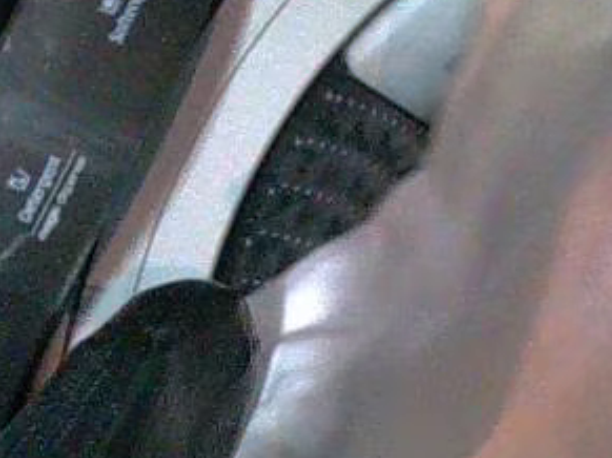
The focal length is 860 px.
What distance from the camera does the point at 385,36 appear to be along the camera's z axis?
17.68 inches

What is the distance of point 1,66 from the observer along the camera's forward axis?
32.3 cm

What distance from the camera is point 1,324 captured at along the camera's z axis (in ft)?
1.16

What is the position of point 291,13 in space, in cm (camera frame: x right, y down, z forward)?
(-0.6, -10.3, 41.2)

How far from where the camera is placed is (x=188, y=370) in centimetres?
8.2

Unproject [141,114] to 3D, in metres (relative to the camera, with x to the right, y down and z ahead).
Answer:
(-0.068, -0.048, 0.369)

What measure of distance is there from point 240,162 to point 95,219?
0.09 meters

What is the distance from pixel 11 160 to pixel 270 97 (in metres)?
0.13

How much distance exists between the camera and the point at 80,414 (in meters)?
0.07

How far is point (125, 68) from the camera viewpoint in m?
0.35

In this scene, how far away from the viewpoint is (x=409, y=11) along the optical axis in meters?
0.44

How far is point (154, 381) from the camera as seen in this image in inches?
3.06

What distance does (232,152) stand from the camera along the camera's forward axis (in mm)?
422

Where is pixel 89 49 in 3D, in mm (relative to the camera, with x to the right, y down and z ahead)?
(-82, -69, 342)
